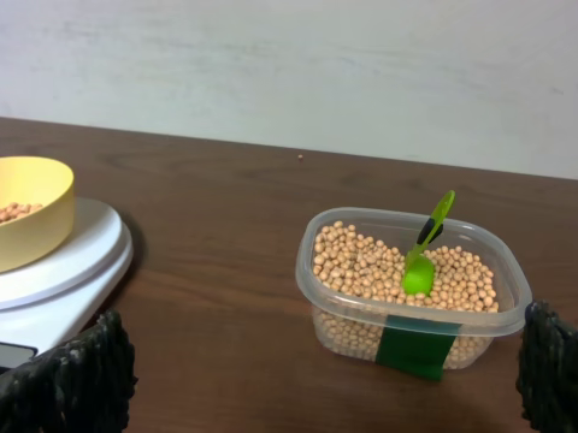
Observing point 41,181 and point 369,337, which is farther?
point 41,181

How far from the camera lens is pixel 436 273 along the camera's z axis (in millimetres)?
292

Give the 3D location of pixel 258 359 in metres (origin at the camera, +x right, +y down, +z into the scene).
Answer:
(-0.022, 0.104, 0.287)

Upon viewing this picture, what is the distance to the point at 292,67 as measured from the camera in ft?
1.795

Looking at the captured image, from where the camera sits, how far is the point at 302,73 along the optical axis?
549mm

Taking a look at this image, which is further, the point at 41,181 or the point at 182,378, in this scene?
the point at 41,181

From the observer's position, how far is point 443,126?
556 millimetres

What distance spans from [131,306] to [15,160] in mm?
165

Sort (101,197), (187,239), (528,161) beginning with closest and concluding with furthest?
(187,239) < (101,197) < (528,161)

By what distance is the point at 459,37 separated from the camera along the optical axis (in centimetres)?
49.3

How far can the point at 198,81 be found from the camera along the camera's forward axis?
22.73 inches

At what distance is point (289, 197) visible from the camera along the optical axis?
1.595 ft

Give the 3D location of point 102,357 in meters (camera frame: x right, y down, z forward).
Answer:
(-0.041, 0.031, 0.089)

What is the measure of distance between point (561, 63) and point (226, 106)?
467 mm

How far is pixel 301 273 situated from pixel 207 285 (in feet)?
0.403

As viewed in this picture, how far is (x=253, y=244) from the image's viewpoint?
0.405 m

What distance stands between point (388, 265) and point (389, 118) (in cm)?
33.0
